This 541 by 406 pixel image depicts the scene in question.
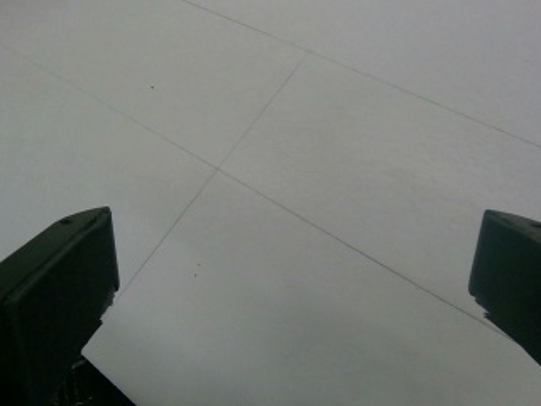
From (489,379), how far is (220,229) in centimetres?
13.2

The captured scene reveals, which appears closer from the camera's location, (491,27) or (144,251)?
(144,251)

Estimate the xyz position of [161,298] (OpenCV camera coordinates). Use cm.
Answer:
(-5.2, 4.6, 17.3)

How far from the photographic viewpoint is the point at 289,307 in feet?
0.55

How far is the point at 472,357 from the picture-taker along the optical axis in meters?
0.15

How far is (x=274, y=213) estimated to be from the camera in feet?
0.61

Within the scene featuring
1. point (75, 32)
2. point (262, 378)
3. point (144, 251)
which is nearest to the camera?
point (262, 378)

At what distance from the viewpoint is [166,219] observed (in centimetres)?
18.8

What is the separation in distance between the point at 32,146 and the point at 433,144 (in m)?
0.23

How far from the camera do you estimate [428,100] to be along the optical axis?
201mm

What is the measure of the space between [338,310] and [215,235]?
0.07 m

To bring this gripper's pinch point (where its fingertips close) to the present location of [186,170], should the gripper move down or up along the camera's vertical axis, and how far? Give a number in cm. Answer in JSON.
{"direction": "up", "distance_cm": 2.4}

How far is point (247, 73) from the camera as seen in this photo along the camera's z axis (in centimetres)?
22.0

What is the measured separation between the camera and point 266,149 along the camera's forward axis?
0.20 metres

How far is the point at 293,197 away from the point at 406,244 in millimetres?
58

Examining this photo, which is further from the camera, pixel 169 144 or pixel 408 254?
pixel 169 144

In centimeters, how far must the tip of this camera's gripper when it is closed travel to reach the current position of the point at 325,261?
6.8

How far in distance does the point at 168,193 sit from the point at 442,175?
0.14m

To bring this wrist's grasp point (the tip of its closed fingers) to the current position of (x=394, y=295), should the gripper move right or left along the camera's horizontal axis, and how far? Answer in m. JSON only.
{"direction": "right", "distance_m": 0.050}

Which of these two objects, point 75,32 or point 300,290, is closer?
point 300,290

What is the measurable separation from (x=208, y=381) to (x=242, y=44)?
0.19 m

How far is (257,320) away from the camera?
166 millimetres

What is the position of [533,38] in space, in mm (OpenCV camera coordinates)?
(148, -93, 211)

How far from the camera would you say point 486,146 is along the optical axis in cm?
18.8

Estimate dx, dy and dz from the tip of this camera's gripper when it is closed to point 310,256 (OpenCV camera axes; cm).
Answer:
(1.4, 1.9, 6.2)

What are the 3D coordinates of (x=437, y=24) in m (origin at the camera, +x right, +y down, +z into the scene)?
(0.099, -0.106, 0.221)

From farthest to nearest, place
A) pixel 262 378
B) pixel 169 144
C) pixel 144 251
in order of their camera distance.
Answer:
pixel 169 144 → pixel 144 251 → pixel 262 378
